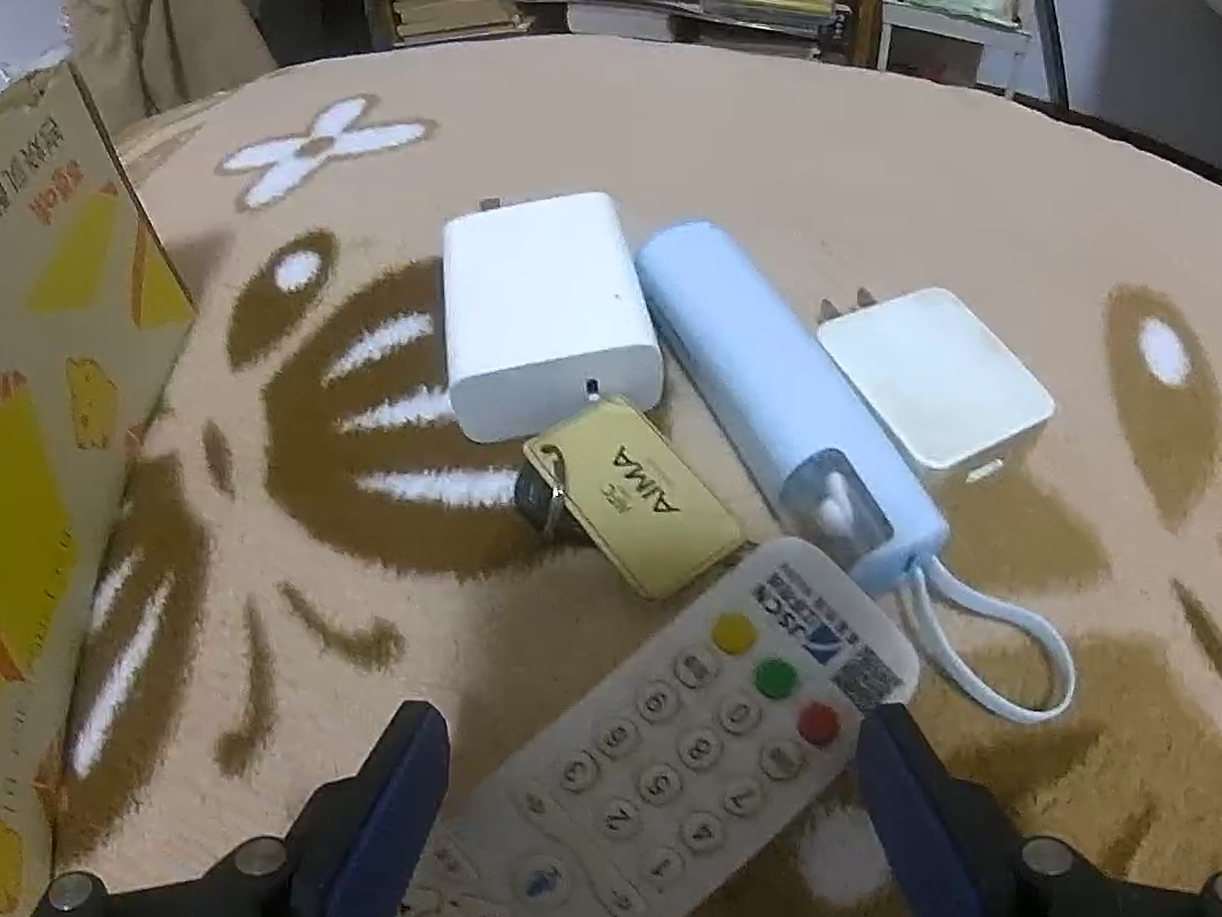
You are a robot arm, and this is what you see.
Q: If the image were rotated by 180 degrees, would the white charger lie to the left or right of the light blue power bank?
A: right
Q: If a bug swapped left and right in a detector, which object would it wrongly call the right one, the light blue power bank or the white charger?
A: the white charger
